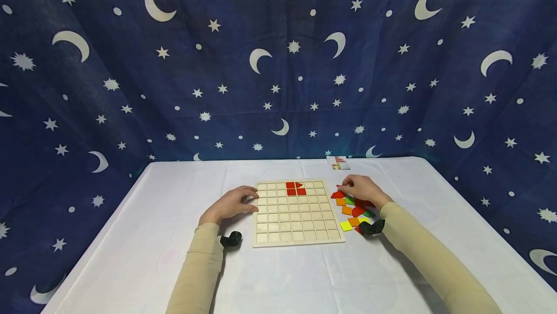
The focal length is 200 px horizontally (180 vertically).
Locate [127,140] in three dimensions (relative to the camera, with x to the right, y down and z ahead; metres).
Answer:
(-0.477, -0.058, 0.650)

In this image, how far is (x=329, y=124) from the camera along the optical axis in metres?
0.698

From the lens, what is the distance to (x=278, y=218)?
54.4 centimetres

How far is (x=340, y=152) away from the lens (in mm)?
761

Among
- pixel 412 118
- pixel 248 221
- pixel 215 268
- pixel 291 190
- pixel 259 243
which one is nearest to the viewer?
pixel 215 268

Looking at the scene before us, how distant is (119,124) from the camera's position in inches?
23.77

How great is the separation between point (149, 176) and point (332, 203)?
1.923ft

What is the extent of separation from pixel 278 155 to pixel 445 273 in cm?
53.8

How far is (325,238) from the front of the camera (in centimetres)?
49.7

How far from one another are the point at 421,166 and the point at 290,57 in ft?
1.988

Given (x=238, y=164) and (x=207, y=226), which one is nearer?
(x=207, y=226)

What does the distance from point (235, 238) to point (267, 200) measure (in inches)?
6.09

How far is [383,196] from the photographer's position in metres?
0.488

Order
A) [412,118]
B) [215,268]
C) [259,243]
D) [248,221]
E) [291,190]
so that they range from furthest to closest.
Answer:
[412,118]
[291,190]
[248,221]
[259,243]
[215,268]

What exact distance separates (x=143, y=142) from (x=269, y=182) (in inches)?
17.82

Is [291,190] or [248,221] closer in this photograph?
[248,221]

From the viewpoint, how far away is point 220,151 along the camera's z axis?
71.1cm

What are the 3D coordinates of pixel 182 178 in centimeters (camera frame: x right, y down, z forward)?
(-30.8, 7.5, 66.2)

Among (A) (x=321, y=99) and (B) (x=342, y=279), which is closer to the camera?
(B) (x=342, y=279)

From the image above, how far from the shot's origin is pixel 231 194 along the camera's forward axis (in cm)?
51.3

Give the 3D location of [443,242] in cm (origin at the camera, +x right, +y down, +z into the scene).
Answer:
(40.1, 22.6, 48.7)

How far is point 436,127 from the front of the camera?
695 millimetres

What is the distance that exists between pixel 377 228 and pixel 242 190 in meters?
0.343
